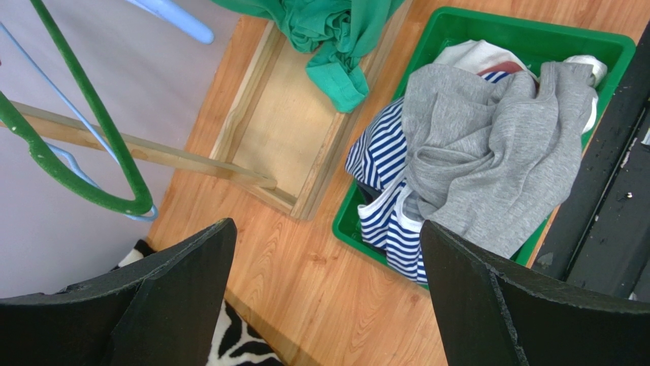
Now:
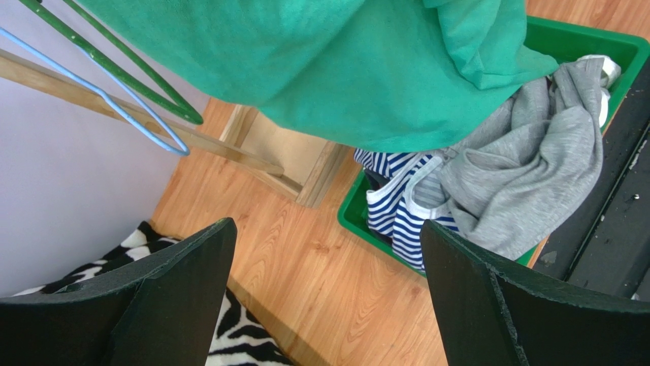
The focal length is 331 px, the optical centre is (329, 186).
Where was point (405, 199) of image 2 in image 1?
[396, 213]
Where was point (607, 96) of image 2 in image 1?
[596, 97]
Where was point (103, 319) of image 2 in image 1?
on the gripper
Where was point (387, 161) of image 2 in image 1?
[377, 174]
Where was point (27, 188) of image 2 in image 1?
[18, 217]
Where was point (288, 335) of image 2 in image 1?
[291, 348]
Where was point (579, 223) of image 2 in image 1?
[573, 223]
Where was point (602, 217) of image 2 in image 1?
[596, 217]
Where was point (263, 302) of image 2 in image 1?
[264, 316]
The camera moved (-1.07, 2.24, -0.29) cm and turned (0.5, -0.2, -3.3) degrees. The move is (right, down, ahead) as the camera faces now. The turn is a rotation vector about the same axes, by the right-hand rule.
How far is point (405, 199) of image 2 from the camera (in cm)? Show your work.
In image 1: (396, 213)
Lens distortion: small
Corrected for the turn = (396, 213) rotated by (-0.5, 0.2, 3.3) degrees = (396, 220)
Disparity in y = 220 - 199 = 21 px
Pixels from centre = 220 - 186 = 34 px
Depth = (focal length × move down - pixels from centre × move ahead) / disparity = (331 × 2.24 - 34 × (-0.29)) / 21 = (741.44 - (-9.86)) / 21 = 751.3 / 21 = 35.8 cm
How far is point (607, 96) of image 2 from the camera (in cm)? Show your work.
In image 1: (596, 97)
Lens distortion: small
Corrected for the turn = (596, 97) rotated by (-0.5, 0.2, 3.3) degrees = (602, 115)
Disparity in y = 115 - 96 = 19 px
Pixels from centre = 115 - 186 = -71 px
Depth = (focal length × move down - pixels from centre × move ahead) / disparity = (331 × 2.24 - (-71) × (-0.29)) / 19 = (741.44 - 20.59) / 19 = 720.85 / 19 = 37.9 cm
